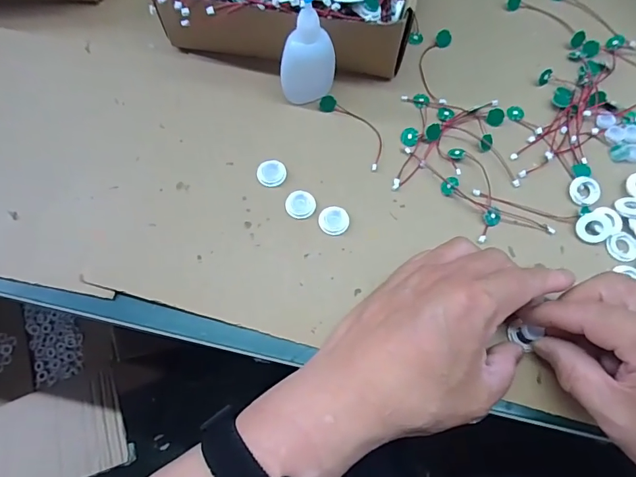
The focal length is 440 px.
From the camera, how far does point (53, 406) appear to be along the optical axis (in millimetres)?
705

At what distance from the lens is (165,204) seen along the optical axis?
34.2cm

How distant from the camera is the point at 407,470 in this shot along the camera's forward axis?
42.9 centimetres

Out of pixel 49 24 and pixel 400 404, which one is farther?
pixel 49 24

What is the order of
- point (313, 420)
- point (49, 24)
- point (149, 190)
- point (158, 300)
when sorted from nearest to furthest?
1. point (313, 420)
2. point (158, 300)
3. point (149, 190)
4. point (49, 24)

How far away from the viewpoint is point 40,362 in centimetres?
97.9

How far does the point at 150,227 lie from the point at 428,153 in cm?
22.7

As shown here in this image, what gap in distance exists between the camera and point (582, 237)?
0.333 m

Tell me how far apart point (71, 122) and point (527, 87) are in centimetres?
39.4

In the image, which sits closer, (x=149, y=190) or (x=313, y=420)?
(x=313, y=420)

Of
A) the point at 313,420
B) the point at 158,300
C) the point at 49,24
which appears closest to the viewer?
the point at 313,420

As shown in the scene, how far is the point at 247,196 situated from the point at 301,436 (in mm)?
186

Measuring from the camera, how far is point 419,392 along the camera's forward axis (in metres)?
0.241

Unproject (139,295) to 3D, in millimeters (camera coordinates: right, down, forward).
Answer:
(-127, 41, 313)

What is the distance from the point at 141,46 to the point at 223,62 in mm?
79

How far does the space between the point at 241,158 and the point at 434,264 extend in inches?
6.90

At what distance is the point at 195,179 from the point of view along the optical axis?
0.350 meters

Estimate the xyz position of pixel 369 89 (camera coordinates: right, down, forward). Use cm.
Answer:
(4.4, -13.0, 38.2)

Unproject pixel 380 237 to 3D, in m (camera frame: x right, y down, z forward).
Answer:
(0.048, -0.001, 0.336)

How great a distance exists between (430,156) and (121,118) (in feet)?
0.854

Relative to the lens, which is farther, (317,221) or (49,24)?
(49,24)

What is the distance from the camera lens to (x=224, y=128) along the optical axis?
1.208 ft

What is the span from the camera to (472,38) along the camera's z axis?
406 mm
